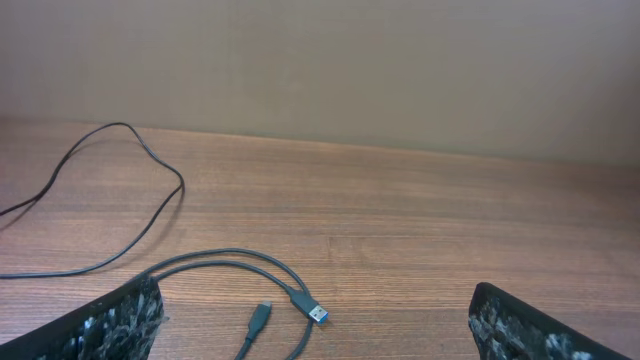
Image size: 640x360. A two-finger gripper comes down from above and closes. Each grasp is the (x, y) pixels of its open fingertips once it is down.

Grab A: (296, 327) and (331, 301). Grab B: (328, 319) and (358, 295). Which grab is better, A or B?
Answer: A

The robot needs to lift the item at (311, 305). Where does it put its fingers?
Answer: [[297, 325], [326, 296]]

